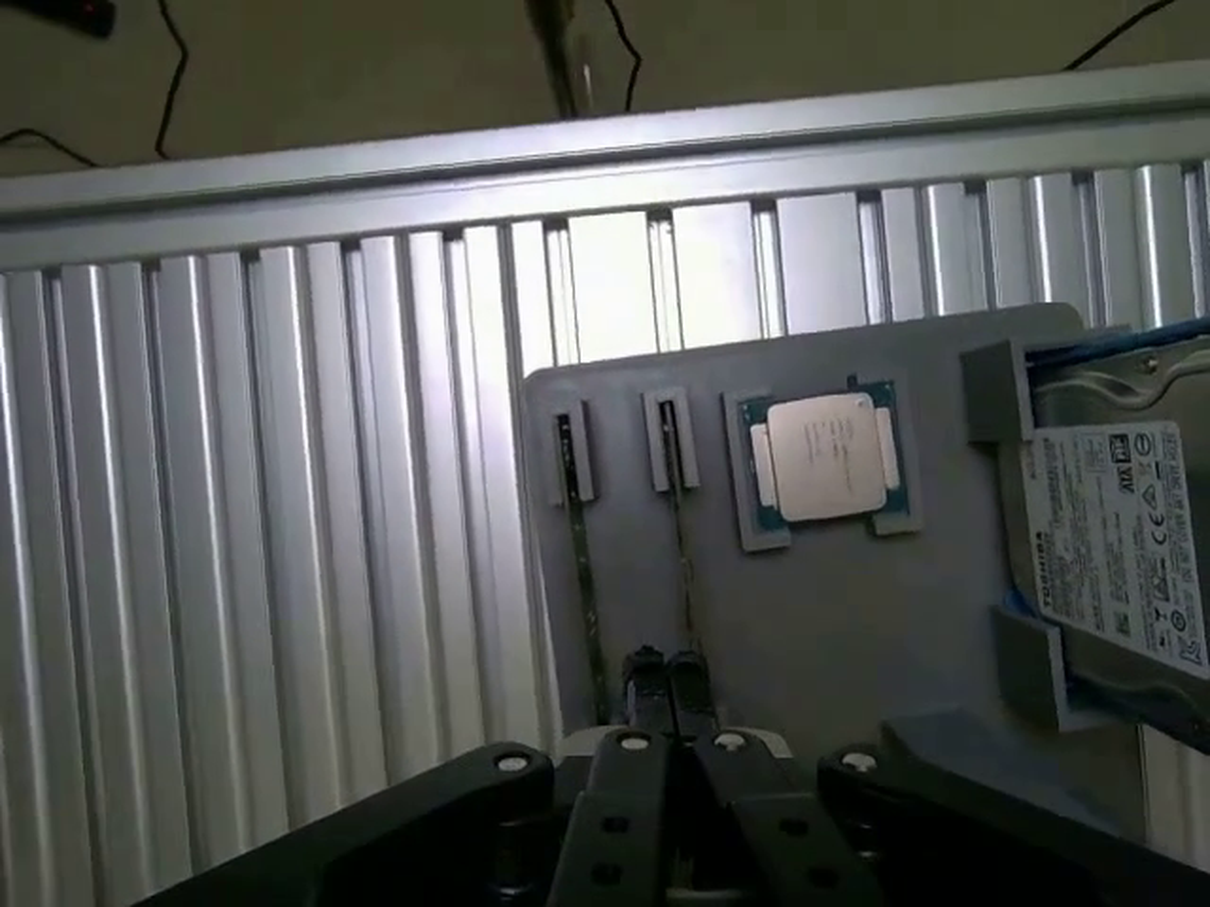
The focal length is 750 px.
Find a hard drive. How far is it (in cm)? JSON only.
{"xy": [1106, 486], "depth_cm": 20.0}
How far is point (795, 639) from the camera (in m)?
0.271
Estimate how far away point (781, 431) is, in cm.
25.8
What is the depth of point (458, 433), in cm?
29.0
